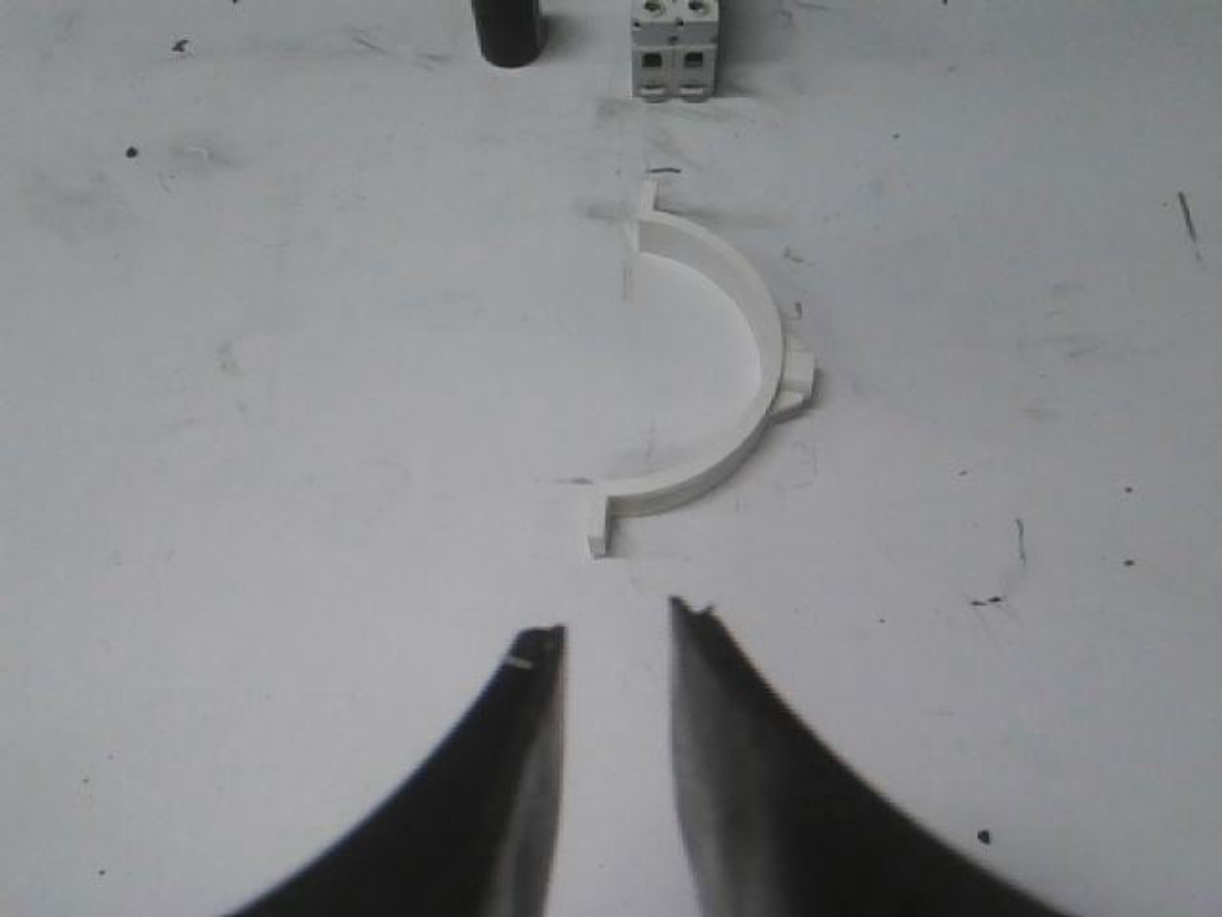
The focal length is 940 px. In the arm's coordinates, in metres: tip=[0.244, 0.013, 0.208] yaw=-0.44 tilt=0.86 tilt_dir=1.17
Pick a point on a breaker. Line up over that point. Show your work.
Breaker: at (676, 33)
Where the gripper would land: (662, 846)
Error right in the picture ≈ 0.018 m
Error up in the picture ≈ 0.302 m
Picture right, in the arm's axes = (cos(yaw), sin(yaw)) = (cos(-0.44), sin(-0.44)) = (0.905, -0.426)
Picture up, in the arm's axes = (-sin(yaw), cos(yaw)) = (0.426, 0.905)
Move = error right * picture right + error up * picture up = 0.018 * (0.905, -0.426) + 0.302 * (0.426, 0.905) = (0.145, 0.266) m
Goal = tip + move = (0.244, 0.013) + (0.145, 0.266) = (0.389, 0.279) m
Distance to move = sqrt(0.145^2 + 0.266^2) = 0.303 m
Already lined up (within 0.02 m)? 0.303 >= 0.02, so no
